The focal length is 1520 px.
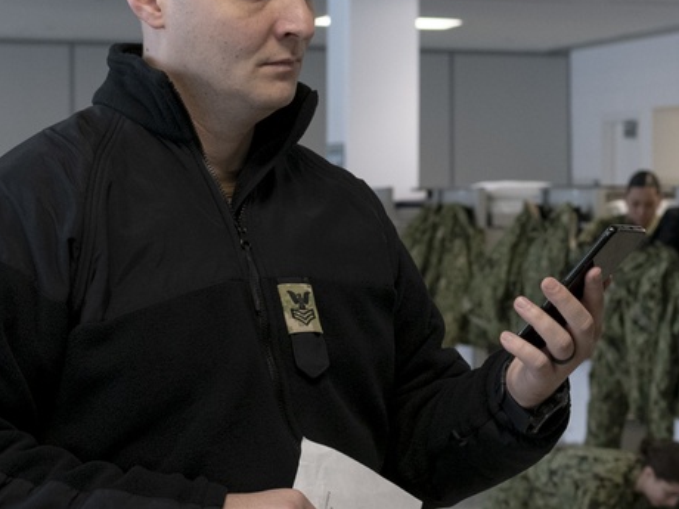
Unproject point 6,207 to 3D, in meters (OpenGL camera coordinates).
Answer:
(-0.31, 0.04, -1.45)

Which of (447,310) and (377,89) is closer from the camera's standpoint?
(447,310)

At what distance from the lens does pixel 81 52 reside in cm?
1766

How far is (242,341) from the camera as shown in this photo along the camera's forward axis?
1.48 metres

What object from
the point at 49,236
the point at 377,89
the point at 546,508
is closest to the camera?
the point at 49,236

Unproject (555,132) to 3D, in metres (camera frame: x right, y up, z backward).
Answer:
(2.63, 1.50, -18.43)

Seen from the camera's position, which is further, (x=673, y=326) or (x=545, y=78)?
(x=545, y=78)

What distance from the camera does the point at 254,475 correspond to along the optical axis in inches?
57.8

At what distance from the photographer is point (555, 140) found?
18447 mm

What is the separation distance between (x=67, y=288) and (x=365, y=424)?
36cm

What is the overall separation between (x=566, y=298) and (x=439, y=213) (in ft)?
24.9

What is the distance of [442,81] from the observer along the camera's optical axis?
18228 millimetres

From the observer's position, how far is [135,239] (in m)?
1.48

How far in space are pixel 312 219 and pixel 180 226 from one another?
0.54ft

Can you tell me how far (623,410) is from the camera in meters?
7.15

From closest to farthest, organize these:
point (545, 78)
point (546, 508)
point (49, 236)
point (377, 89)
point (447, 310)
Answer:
point (49, 236) < point (546, 508) < point (447, 310) < point (377, 89) < point (545, 78)

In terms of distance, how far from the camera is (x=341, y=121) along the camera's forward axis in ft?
39.0

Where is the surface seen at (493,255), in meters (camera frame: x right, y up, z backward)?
(0.84, -0.01, -8.25)

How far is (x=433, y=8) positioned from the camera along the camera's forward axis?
13.8 metres

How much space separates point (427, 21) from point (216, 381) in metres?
13.6

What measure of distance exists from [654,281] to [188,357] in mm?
5472

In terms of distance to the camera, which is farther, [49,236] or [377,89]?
[377,89]

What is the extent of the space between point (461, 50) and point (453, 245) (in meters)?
9.66
